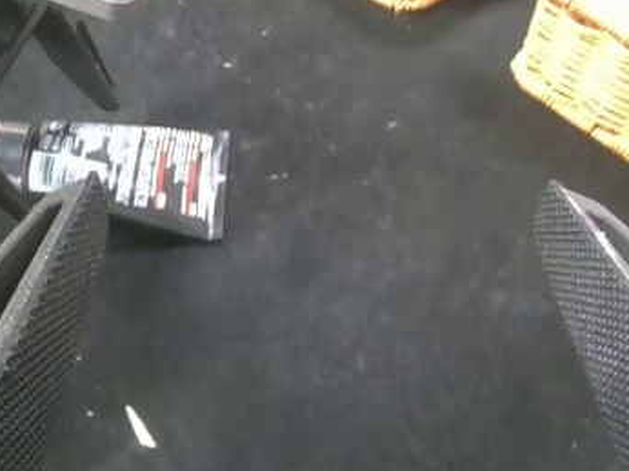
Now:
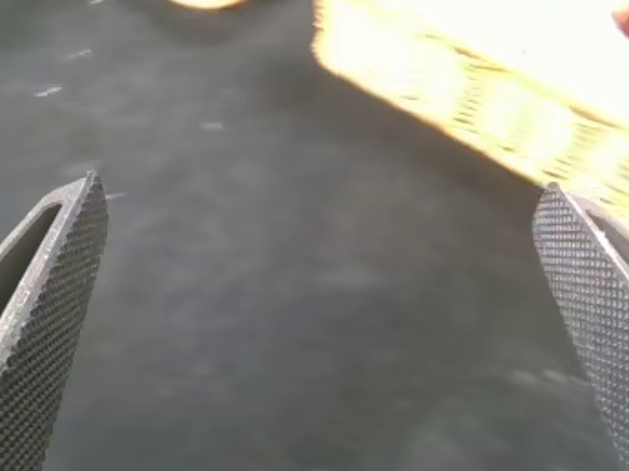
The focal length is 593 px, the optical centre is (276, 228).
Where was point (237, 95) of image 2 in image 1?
[415, 98]
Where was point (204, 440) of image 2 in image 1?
[341, 433]
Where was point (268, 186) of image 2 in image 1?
[437, 194]
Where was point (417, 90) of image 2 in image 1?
[615, 126]
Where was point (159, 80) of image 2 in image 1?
[337, 70]
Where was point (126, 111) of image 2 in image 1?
[301, 94]
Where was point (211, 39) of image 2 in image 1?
[395, 39]
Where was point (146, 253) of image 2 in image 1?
[305, 235]
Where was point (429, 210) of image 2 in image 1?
hidden
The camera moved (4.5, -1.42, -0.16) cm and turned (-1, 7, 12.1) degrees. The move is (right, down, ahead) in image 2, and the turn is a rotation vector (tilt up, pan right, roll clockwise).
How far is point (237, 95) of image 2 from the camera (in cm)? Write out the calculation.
Match in image 1: (415, 98)
Lens distortion: small
Without the rotation = (415, 98) rotated by (1, -7, -12.1) degrees = (311, 71)
Parallax in x = 311 - 237 = 74 px
Pixels from centre = 311 - 276 = 35 px
Depth = (focal length × move right - pixels from centre × move ahead) / parallax = (593 × 4.5 - 35 × (-0.16)) / 74 = (2668.5 - (-5.6)) / 74 = 2674.1 / 74 = 36.1 cm
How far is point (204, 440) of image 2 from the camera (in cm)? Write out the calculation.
Match in image 1: (341, 433)
Lens distortion: small
Without the rotation = (341, 433) rotated by (1, -7, -12.1) degrees = (308, 409)
Parallax in x = 308 - 204 = 104 px
Pixels from centre = 308 - 276 = 32 px
Depth = (focal length × move right - pixels from centre × move ahead) / parallax = (593 × 4.5 - 32 × (-0.16)) / 104 = (2668.5 - (-5.12)) / 104 = 2673.62 / 104 = 25.7 cm
